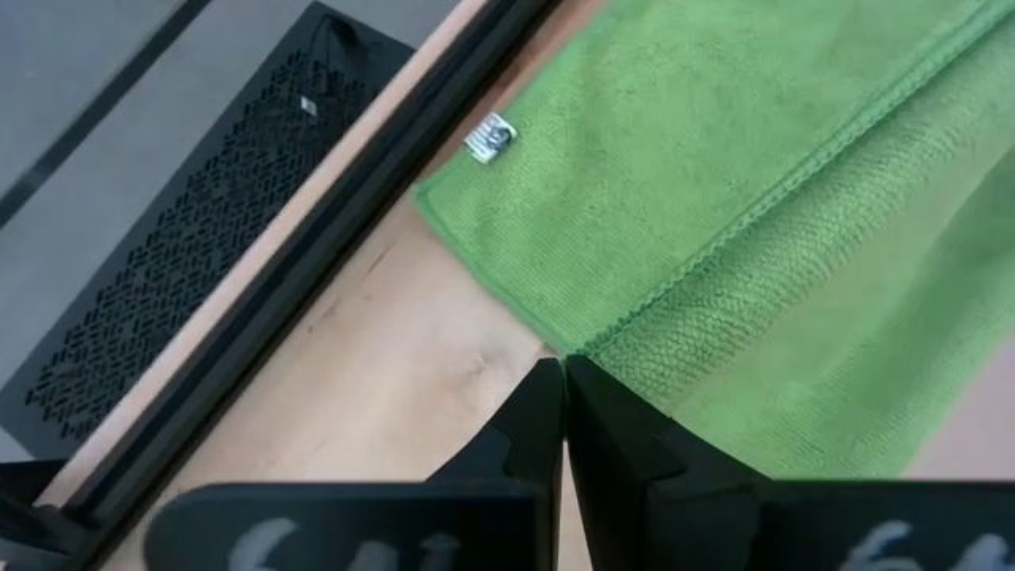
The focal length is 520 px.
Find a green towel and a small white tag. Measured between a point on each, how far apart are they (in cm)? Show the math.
Green towel: pixel (731, 219), depth: about 21.2 cm
Small white tag: pixel (495, 134), depth: about 23.4 cm
Gap across the image: about 10.7 cm
Depth gap = 23.4 - 21.2 = 2.2 cm
Straight-line distance = sqrt(gap across the image^2 + depth gap^2) = sqrt(10.7^2 + 2.2^2) = 10.9 cm
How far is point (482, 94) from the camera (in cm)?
24.6
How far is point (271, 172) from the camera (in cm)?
57.4
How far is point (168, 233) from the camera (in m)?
0.574
